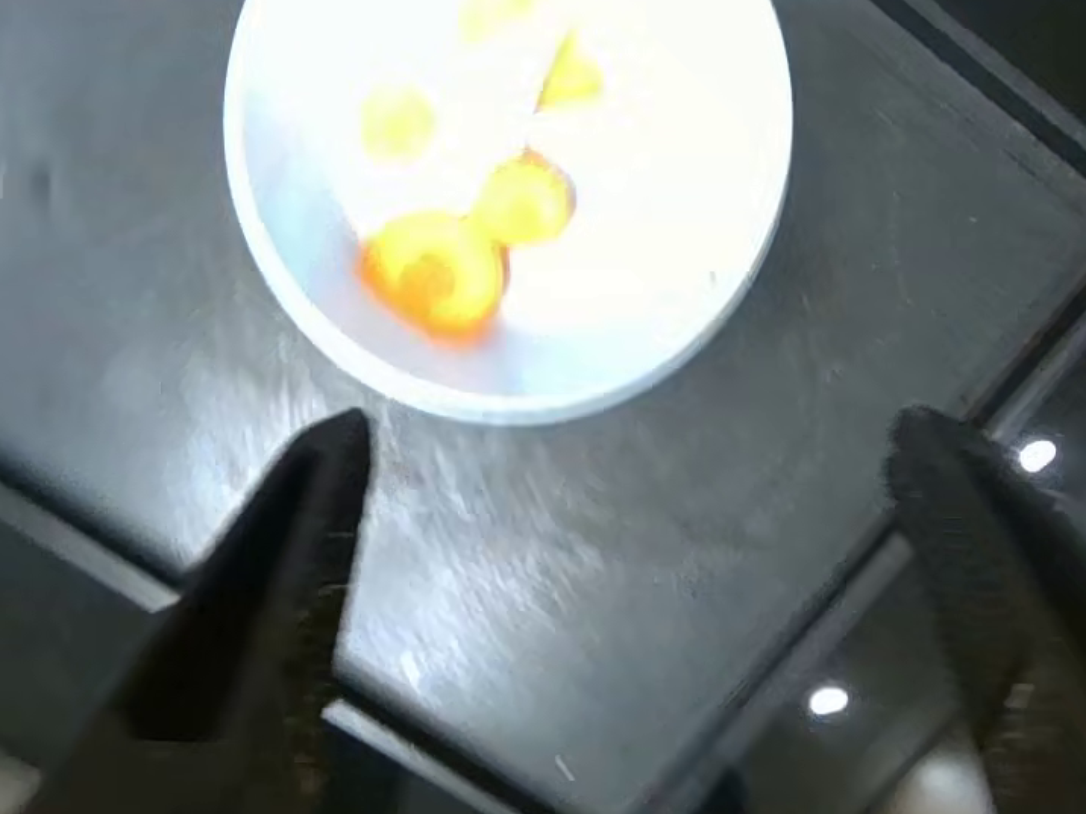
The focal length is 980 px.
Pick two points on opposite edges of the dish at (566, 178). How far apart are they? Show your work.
Actual size ≈ 12.2 cm
Edges: (228, 178), (787, 178)
Apparent size = 787 - 228 = 559 px
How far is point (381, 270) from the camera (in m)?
0.244
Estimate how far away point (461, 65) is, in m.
0.239
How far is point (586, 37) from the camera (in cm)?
23.7
